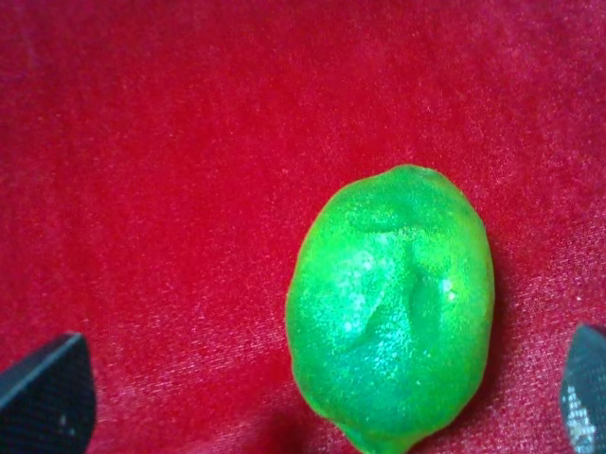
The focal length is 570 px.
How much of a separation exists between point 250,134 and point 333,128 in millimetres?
30

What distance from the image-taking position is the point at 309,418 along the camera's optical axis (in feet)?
0.55

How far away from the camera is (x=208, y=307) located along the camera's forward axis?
0.613 feet

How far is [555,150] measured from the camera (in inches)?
6.69

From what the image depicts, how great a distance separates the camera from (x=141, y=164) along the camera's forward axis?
0.703ft

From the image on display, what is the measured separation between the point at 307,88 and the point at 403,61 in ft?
0.11

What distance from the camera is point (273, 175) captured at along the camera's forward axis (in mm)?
198

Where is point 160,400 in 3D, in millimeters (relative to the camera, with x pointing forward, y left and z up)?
(179, 44, -55)

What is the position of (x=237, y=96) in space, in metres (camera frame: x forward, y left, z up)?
(0.213, 0.024, 0.046)

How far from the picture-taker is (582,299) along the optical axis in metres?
0.16

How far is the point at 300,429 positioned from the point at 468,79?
12.1 cm

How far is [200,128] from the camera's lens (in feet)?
0.70

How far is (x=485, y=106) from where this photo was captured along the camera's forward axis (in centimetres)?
18.3

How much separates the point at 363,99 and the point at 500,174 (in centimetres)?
5.4

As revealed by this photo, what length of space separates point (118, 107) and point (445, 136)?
0.13m

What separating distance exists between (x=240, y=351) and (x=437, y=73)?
11.1 centimetres

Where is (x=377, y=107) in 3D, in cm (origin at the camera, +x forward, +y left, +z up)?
(19.6, -2.6, 3.9)

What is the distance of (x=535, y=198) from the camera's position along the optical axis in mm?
168
